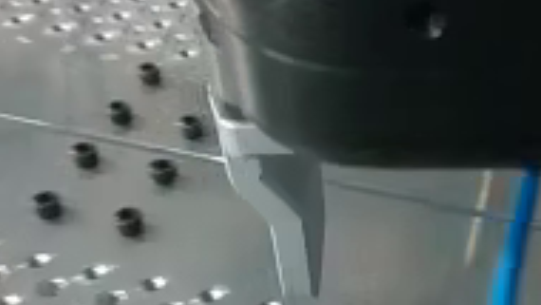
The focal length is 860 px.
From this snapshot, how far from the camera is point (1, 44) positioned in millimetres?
415

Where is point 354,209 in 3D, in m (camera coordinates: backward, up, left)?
(-0.327, -0.021, -0.031)

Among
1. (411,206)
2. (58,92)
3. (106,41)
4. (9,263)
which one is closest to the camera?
(9,263)

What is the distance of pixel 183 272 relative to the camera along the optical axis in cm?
30.1

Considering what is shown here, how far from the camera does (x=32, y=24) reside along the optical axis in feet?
1.408

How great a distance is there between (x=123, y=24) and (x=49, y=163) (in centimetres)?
10.8

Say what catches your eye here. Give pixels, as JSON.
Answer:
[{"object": "blue cable", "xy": [511, 255]}]

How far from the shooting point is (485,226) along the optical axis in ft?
1.051

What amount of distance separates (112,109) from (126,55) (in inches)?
1.83

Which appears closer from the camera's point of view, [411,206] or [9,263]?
[9,263]

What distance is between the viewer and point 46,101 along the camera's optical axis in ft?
1.250

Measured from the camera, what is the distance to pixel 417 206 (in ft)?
1.082

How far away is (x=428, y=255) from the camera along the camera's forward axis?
1.010 feet

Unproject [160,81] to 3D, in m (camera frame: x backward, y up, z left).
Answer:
(-0.395, 0.031, 0.047)

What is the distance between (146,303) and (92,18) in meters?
0.189

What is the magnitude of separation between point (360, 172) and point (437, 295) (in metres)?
0.070

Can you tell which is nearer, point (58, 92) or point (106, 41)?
point (58, 92)

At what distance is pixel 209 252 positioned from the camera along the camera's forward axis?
309 mm
